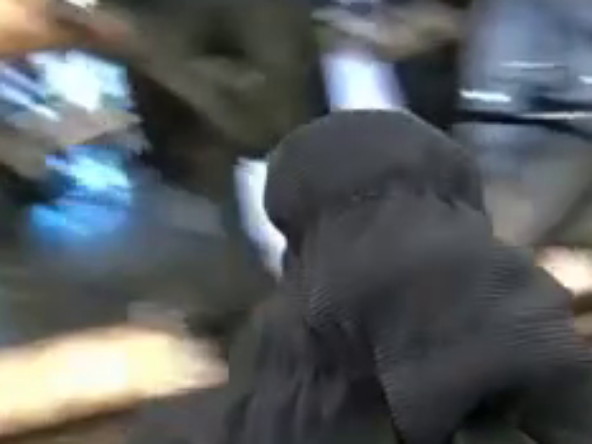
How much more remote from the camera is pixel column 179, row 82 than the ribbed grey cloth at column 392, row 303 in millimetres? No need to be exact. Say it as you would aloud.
two hundred millimetres
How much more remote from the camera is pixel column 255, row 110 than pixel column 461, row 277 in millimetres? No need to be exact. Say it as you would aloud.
two hundred one millimetres
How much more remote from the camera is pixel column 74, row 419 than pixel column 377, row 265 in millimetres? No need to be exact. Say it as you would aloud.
six hundred seven millimetres
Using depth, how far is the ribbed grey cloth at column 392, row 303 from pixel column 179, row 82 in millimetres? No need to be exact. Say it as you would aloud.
two hundred sixteen millimetres
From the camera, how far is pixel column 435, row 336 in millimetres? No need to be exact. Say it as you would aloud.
ninety-seven millimetres
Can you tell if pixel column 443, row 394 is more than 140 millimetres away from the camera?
nope
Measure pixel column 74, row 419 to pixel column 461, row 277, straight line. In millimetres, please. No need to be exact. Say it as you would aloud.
six hundred sixty-five millimetres
